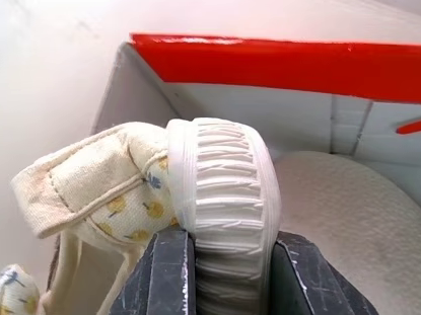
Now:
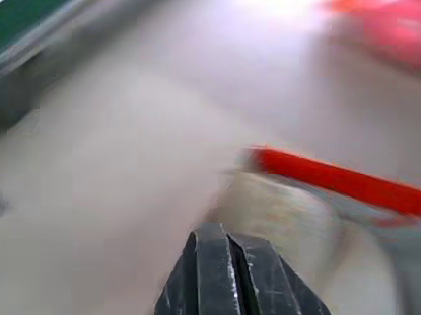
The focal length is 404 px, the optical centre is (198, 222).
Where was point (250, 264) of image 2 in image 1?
on the gripper
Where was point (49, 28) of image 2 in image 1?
out of view
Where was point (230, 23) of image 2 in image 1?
out of view
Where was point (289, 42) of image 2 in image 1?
out of view
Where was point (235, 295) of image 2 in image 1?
on the gripper
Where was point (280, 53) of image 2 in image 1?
out of view
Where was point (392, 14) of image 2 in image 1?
out of view
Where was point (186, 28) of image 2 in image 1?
out of view
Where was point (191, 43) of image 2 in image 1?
out of view
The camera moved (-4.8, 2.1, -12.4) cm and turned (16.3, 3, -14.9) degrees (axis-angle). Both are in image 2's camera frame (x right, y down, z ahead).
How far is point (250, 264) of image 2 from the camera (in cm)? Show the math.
In image 1: it moves with the camera, so can't triangulate
Depth ≈ 7.7 cm
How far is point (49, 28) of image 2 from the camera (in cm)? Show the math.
In image 1: out of view, so can't triangulate
Depth ≈ 41.0 cm
